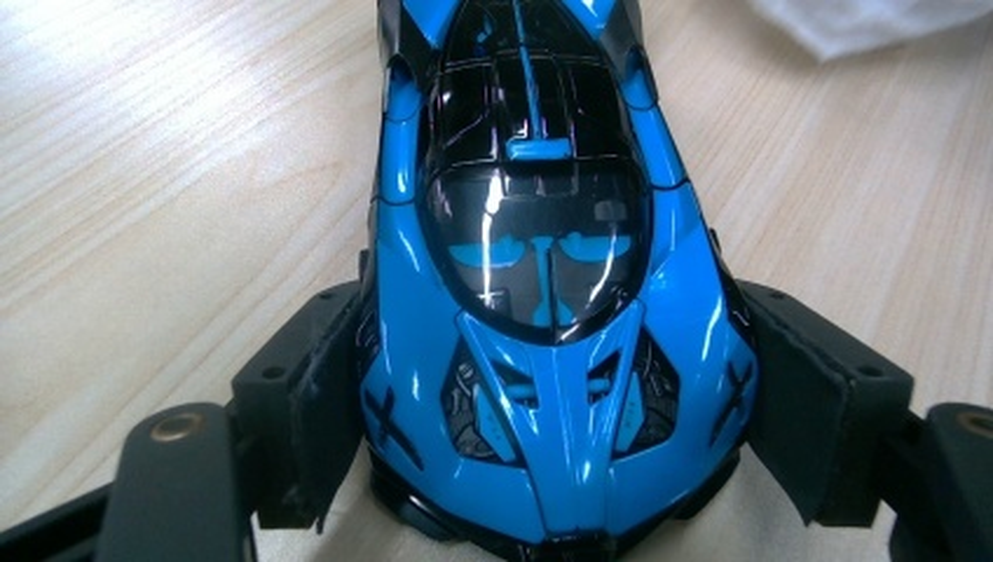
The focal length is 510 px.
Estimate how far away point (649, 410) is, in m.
0.074
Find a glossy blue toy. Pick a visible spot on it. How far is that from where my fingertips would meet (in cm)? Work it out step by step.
Where the fingertips would meet: at (540, 315), depth ≈ 11.4 cm
Glossy blue toy: at (560, 373), depth ≈ 7.5 cm
Forward = object depth - fingertip depth = 7.5 - 11.4 = -3.9 cm
Right of the fingertips ≈ 0.0 cm
Down from the fingertips ≈ 0.6 cm
Straight-line distance = sqrt(forward^2 + right^2 + down^2) = sqrt((-3.9)^2 + 0.0^2 + 0.6^2) = 3.9 cm
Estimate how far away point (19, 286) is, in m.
0.116
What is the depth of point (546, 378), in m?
0.075
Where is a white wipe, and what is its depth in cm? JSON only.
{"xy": [839, 29], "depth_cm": 14.8}
